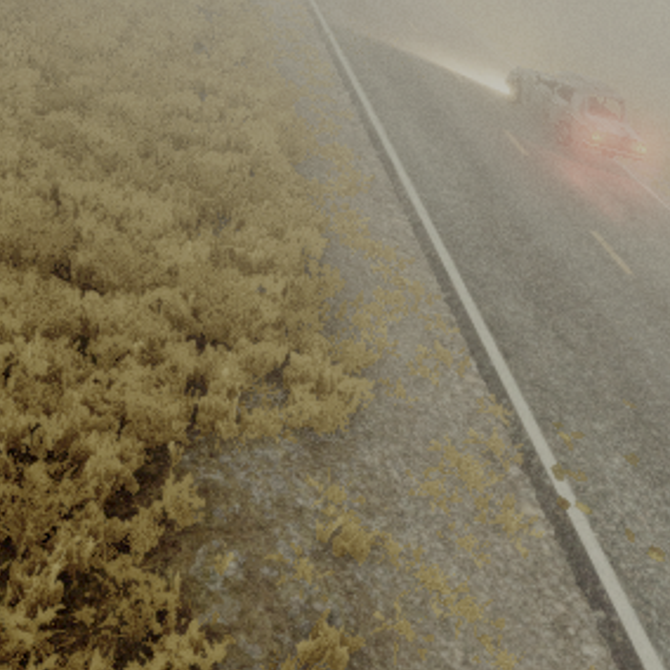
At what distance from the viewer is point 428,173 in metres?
14.2

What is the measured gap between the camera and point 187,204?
9.94 metres

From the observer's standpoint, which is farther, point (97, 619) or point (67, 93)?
point (67, 93)

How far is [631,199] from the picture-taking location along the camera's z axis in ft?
56.8

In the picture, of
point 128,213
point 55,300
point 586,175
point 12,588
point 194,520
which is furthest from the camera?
point 586,175

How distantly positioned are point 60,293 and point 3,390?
154 centimetres

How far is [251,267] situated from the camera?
9.31m

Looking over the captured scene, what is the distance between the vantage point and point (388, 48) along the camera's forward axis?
21.7 metres

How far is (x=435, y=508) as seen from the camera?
23.5 ft

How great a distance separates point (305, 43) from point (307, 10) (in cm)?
410

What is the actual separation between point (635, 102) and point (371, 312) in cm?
2240

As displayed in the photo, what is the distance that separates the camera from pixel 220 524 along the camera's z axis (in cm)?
610

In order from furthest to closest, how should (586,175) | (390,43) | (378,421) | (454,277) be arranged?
(390,43), (586,175), (454,277), (378,421)

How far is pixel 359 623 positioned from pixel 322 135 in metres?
10.6

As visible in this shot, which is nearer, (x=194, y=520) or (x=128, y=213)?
(x=194, y=520)

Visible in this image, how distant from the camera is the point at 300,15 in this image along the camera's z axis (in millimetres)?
22335

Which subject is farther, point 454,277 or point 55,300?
point 454,277

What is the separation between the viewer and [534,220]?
13.8 m

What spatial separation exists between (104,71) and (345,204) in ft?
16.1

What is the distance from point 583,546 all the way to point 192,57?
1122 centimetres

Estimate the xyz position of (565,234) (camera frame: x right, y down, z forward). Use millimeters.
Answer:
(3974, -1779, 13752)

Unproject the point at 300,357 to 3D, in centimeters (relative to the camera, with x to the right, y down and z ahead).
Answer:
(-38, 22, 775)

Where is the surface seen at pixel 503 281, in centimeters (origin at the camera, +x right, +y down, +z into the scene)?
(241, -79, 1136)
